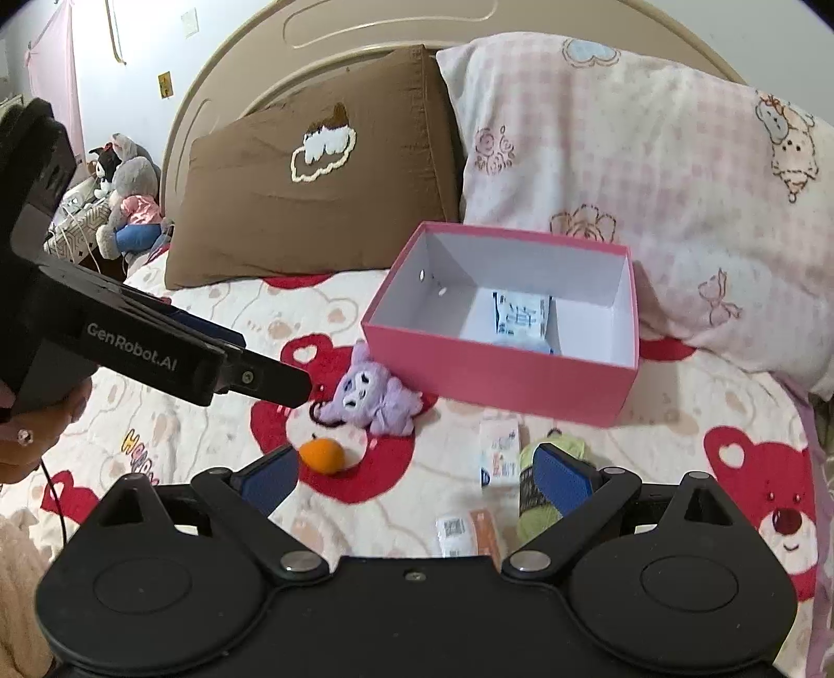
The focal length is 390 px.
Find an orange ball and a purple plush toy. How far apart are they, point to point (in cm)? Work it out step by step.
Orange ball: pixel (322, 455), depth ~ 39.1 cm
Purple plush toy: pixel (371, 396), depth ~ 42.6 cm
Gap in the image plane ~ 7.8 cm
Depth gap = 42.6 - 39.1 = 3.5 cm
Straight-line distance = sqrt(gap in the image plane**2 + depth gap**2) = sqrt(7.8**2 + 3.5**2) = 8.5 cm
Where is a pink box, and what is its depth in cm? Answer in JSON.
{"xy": [430, 318], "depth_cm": 54.6}
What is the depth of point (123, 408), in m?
0.483
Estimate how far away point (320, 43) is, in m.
0.505
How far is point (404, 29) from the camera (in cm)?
44.9
